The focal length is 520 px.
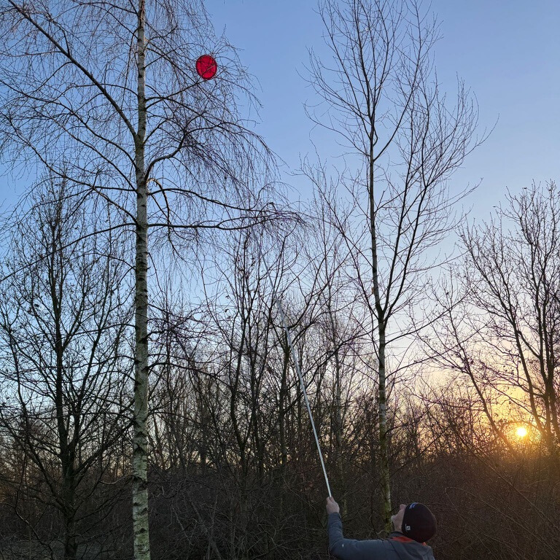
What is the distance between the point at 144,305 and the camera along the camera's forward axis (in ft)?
16.5

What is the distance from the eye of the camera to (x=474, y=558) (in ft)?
33.8

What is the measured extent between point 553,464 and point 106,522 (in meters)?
9.04

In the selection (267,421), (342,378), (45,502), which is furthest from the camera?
(342,378)

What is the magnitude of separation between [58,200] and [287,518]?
6067mm

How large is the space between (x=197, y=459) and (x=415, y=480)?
741 cm

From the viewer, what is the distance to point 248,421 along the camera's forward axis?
26.9 ft

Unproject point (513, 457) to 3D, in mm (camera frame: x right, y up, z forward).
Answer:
(5462, -4149, 12227)

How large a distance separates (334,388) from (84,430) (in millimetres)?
7846

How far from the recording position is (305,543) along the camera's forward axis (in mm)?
9672

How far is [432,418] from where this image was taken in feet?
29.9

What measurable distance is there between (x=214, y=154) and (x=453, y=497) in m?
10.5

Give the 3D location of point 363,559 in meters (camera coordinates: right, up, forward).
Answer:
(0.54, -1.82, 3.40)

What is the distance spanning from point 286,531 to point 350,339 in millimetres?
3958

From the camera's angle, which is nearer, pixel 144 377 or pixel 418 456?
pixel 144 377

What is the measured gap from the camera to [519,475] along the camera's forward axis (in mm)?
11555

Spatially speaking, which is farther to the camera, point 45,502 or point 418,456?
point 418,456

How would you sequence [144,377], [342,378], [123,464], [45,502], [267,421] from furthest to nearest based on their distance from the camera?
[342,378]
[123,464]
[267,421]
[45,502]
[144,377]

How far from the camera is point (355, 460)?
12.0m

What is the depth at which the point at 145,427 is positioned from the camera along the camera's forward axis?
16.0 feet

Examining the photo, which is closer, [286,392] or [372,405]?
[286,392]

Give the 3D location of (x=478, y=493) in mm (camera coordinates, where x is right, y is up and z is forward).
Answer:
(4249, -4561, 11188)

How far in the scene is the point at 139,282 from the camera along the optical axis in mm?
5062
